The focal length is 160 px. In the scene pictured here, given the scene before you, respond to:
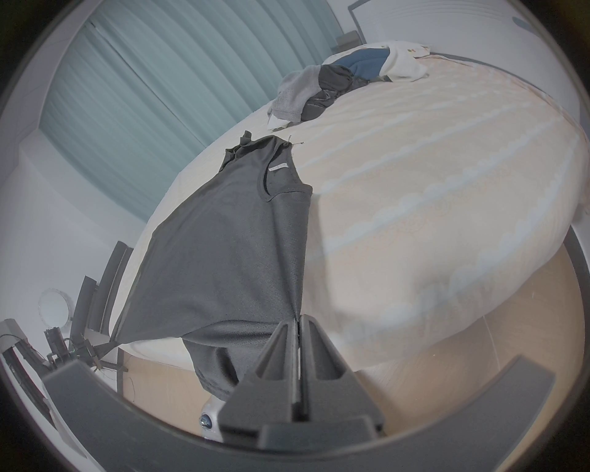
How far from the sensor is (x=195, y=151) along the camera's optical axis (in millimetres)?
1384

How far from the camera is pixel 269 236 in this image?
0.177 m

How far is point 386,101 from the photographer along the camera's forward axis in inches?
9.53

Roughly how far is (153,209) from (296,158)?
2525 millimetres

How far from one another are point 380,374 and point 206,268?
231 millimetres

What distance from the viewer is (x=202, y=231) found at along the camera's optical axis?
0.267 meters

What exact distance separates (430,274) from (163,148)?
6.850 ft

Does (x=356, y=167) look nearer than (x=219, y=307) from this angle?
No

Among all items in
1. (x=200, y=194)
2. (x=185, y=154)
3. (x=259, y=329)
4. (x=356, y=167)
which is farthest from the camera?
(x=185, y=154)

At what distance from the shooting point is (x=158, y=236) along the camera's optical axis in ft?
1.418

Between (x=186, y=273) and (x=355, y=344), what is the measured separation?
25.8cm

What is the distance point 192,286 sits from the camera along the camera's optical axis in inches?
7.98

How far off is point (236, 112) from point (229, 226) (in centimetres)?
153.6

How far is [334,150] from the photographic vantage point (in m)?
0.226

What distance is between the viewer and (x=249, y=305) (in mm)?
143

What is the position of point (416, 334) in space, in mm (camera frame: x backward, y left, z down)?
(-86, -88, 71)

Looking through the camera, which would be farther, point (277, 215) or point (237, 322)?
point (277, 215)

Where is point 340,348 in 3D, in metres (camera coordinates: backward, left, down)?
(-0.105, -0.035, 0.086)

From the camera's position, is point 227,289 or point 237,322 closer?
point 237,322

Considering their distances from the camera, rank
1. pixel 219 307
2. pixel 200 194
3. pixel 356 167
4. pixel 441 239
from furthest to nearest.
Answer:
pixel 200 194
pixel 356 167
pixel 219 307
pixel 441 239

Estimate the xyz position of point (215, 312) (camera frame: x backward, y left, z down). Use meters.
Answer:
(-0.158, 0.089, 0.086)

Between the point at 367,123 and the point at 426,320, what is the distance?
0.964 ft

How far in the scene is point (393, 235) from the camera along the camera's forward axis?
0.394 feet
